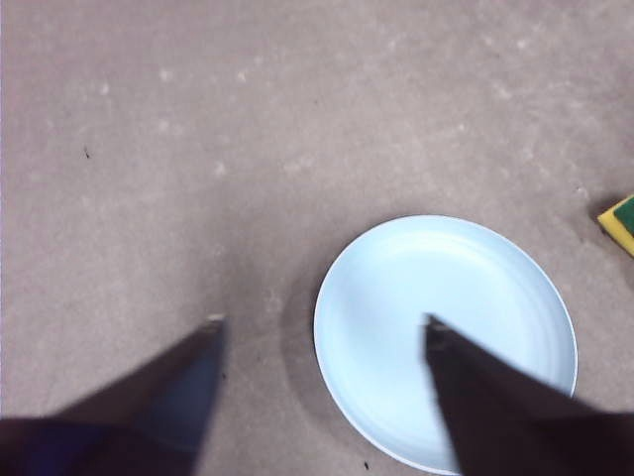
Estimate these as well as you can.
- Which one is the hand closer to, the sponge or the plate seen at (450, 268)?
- The plate
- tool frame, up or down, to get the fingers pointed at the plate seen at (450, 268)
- Down
